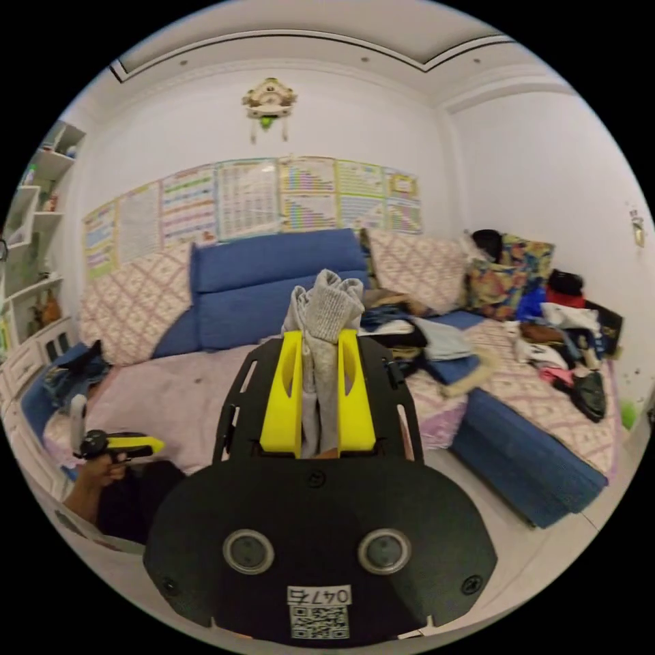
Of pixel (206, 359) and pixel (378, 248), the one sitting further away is pixel (378, 248).
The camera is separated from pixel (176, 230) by 1.46 m.
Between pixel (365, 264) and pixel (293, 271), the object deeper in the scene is pixel (365, 264).
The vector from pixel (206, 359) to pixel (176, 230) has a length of 1.49 m.
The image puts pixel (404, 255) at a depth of 1.84 m.
